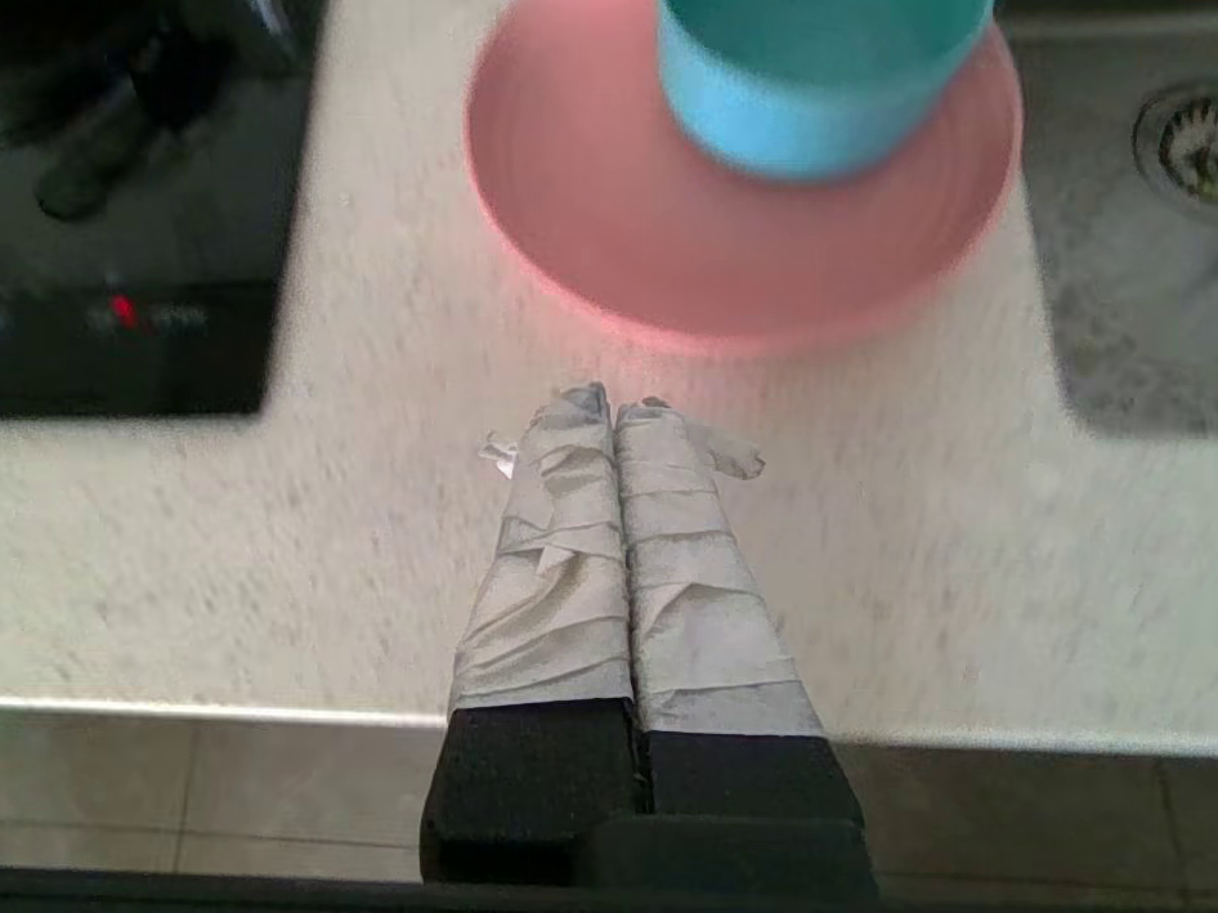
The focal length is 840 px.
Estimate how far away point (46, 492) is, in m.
0.32
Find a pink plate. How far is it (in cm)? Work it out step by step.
Pixel: (716, 260)
Endpoints: (467, 146), (999, 208)
Size in the image = sqrt((999 - 467)**2 + (208 - 146)**2) = 536 px
Physical size ~ 18.0 cm
Depth = focal length * physical size / size in the image = 840 * 18.0 / 536 = 28.2 cm
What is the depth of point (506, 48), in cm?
32.4
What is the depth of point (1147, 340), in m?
0.29
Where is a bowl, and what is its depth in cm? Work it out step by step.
Pixel: (813, 119)
Endpoints: (662, 83), (946, 83)
Size in the image = 946 - 662 = 284 px
Physical size ~ 9.2 cm
Depth = focal length * physical size / size in the image = 840 * 9.2 / 284 = 27.2 cm
